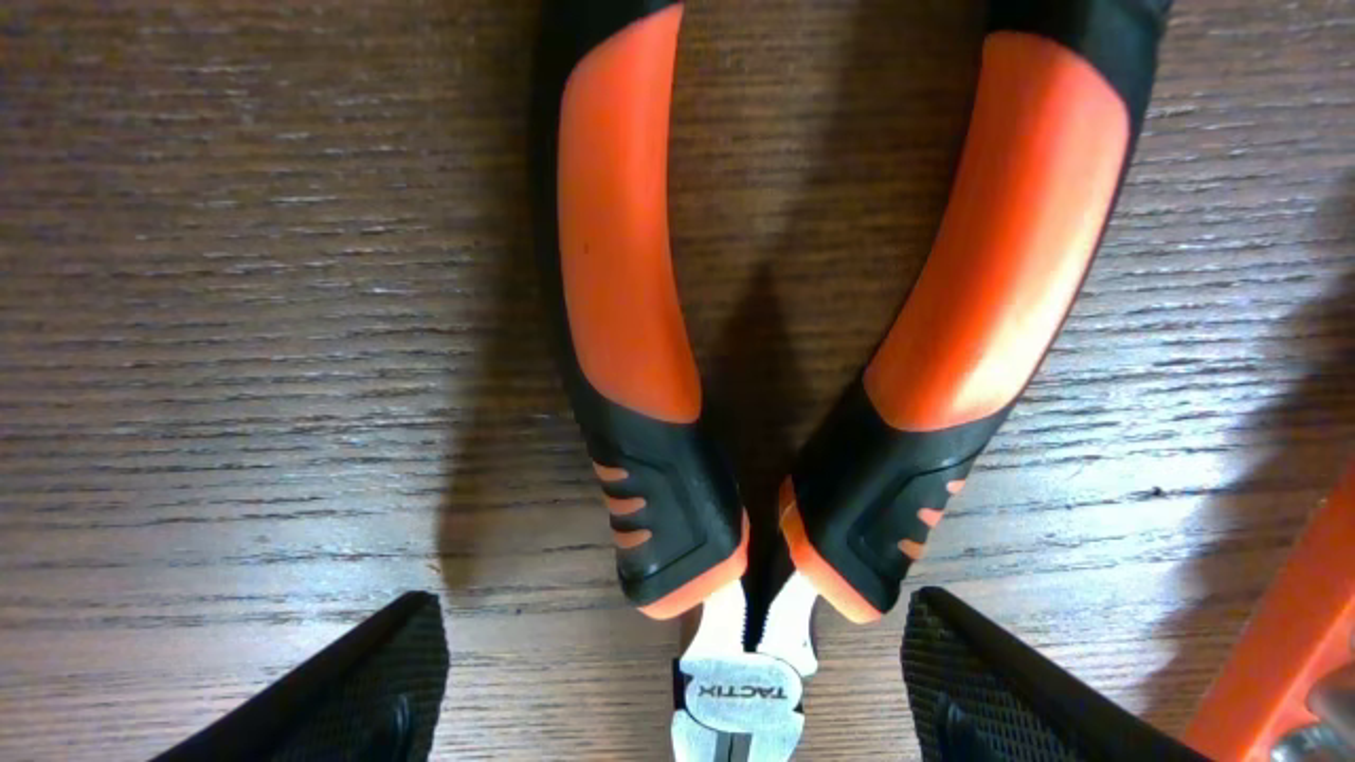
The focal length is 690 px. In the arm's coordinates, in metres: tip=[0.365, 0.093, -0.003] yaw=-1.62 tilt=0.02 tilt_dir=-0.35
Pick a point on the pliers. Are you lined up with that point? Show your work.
Pliers: pixel (881, 466)
Spot straight below the gripper: (673, 625)
Gap right in the image: about 0.022 m
Gap up in the image: about 0.032 m
Image right, in the arm's axes = (cos(yaw), sin(yaw)) = (cos(-1.62), sin(-1.62)) = (-0.049, -0.999)
Image up, in the arm's axes = (-sin(yaw), cos(yaw)) = (0.999, -0.049)
Move = gap right * image right + gap up * image up = 0.022 * (-0.049, -0.999) + 0.032 * (0.999, -0.049) = (0.031, -0.024) m
New position = tip + move = (0.365, 0.093) + (0.031, -0.024) = (0.396, 0.069) m
Distance to move = sqrt(0.031^2 + (-0.024)^2) = 0.039 m
Lined up (within 0.02 m)? 0.039 >= 0.02, so no
